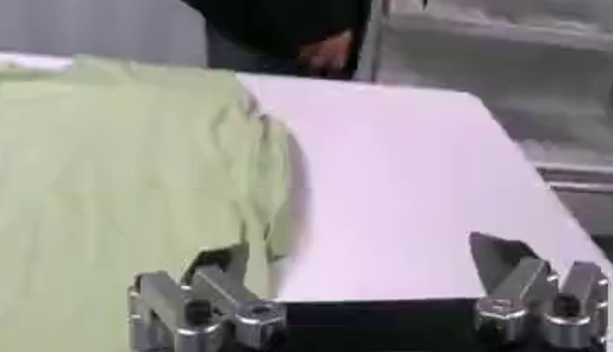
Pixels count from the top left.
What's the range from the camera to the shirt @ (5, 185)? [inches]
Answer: Roughly 18.1 inches from the viewpoint.
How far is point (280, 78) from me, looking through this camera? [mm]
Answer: The depth is 705 millimetres.
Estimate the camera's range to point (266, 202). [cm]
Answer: Around 47.4 centimetres.
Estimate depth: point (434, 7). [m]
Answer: Around 1.346 metres.
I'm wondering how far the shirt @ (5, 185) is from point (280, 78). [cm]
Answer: Roughly 34.4 centimetres.
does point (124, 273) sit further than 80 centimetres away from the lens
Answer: no
